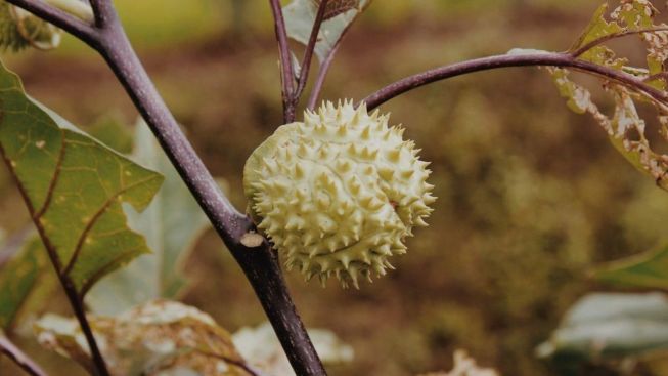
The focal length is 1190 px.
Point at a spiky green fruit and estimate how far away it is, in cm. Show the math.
Location: (338, 192)
Opposite edges: (243, 175), (430, 208)
Size in pixels = sqrt((430 - 243)^2 + (208 - 175)^2) = 190 px
Actual size ≈ 4.0 cm
Depth = focal length * actual size / size in pixels = 1190 * 4.0 / 190 = 25.1 cm
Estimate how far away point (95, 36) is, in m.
0.25
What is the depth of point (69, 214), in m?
0.30
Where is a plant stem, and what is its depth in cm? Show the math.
Location: (325, 70)
Opposite edges: (307, 108), (351, 22)
Size in pixels = sqrt((351 - 307)^2 + (108 - 22)^2) = 97 px
Actual size ≈ 2.1 cm
Depth = focal length * actual size / size in pixels = 1190 * 2.1 / 97 = 25.8 cm
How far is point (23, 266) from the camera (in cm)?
39.0
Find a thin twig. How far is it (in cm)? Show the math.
Location: (507, 63)
Opposite edges: (362, 99), (663, 91)
Size in pixels = sqrt((663 - 362)^2 + (99 - 91)^2) = 301 px
Actual size ≈ 6.4 cm
Depth = focal length * actual size / size in pixels = 1190 * 6.4 / 301 = 25.3 cm
